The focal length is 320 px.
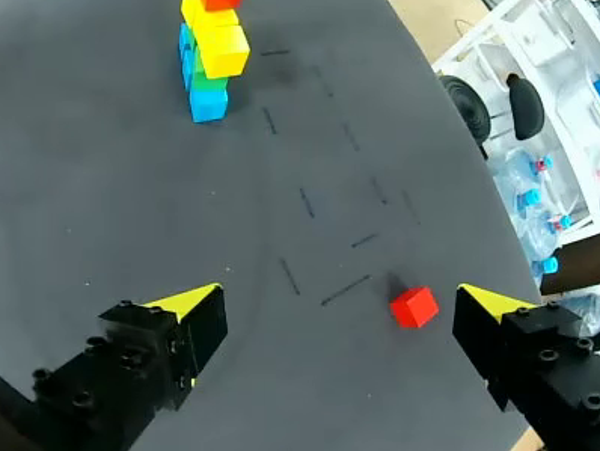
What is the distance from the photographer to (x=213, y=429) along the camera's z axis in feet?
0.740

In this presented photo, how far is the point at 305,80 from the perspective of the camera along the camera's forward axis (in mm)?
334

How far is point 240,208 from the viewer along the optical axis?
0.279 metres

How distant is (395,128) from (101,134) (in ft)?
1.071

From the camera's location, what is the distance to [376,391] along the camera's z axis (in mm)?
279

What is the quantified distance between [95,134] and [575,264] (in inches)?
74.43

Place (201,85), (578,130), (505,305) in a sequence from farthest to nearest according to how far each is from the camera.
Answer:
(578,130), (201,85), (505,305)

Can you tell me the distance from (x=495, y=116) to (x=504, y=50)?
49.3 cm

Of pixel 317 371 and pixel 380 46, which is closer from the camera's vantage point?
pixel 317 371

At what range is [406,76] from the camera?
1.289 ft

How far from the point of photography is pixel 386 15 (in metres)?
0.418

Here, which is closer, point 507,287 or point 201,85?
point 201,85

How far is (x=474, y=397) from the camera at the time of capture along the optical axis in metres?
0.311

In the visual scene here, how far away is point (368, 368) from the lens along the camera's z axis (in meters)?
0.282

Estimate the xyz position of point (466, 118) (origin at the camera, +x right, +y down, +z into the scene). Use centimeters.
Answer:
(61.4, -38.9, 101.8)

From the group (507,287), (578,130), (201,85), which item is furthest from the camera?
(578,130)

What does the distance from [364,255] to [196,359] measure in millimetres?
237

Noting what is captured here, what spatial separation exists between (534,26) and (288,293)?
146.7cm

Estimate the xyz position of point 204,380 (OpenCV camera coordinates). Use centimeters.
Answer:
(-8.3, 13.0, 23.5)

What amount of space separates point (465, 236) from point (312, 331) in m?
0.225

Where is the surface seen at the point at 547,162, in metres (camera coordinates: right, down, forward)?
(1.025, -0.233, 1.015)

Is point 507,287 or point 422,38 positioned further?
point 422,38

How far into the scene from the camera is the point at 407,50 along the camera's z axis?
410 millimetres
